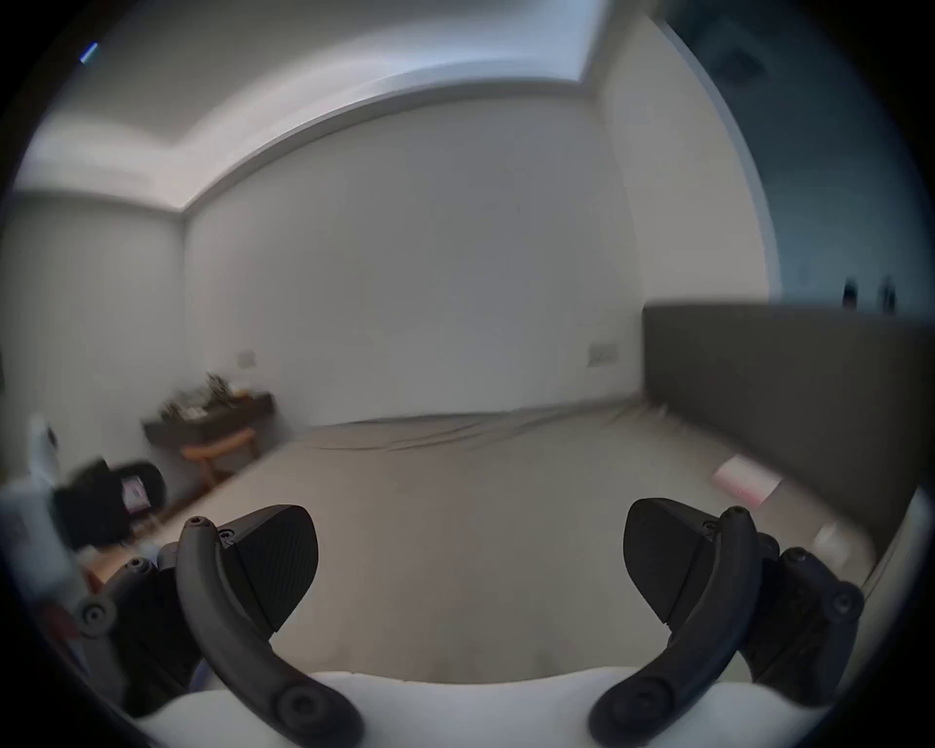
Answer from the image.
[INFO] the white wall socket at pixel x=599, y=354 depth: 139.4 cm.
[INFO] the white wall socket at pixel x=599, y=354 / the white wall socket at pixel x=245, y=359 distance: 220.5 cm.
